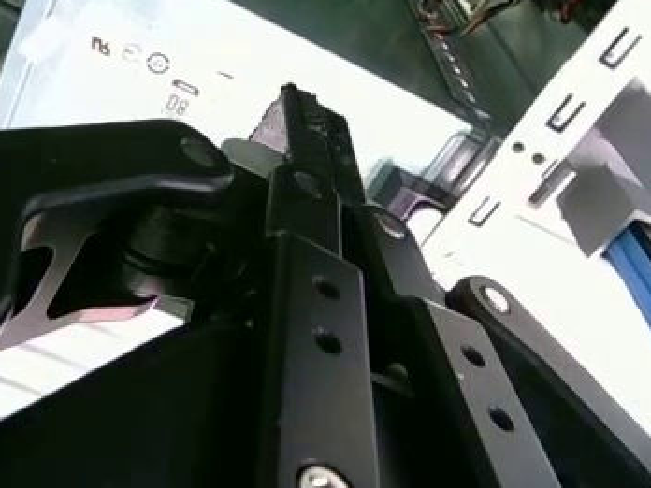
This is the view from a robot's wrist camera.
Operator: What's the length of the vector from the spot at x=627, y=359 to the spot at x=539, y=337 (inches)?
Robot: 17.0 inches
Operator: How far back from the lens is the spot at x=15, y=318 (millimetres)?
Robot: 91 millimetres
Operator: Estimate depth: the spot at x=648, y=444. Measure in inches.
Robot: 3.9 inches
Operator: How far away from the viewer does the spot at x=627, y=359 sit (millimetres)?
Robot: 511 millimetres
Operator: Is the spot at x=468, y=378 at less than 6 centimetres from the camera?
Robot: no
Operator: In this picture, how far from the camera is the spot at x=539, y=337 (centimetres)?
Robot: 11.5 centimetres
